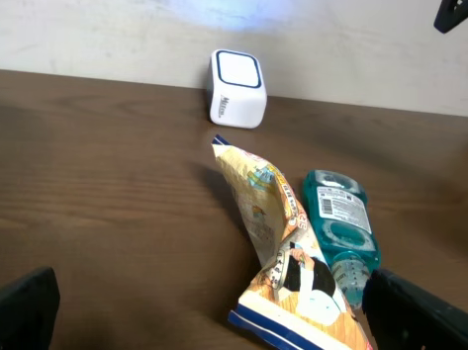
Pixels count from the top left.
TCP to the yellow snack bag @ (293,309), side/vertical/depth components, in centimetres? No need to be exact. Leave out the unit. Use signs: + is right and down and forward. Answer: (5, 9, 7)
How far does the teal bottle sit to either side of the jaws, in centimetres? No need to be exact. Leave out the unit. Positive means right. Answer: 14
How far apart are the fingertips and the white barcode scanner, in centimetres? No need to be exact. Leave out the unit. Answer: 44
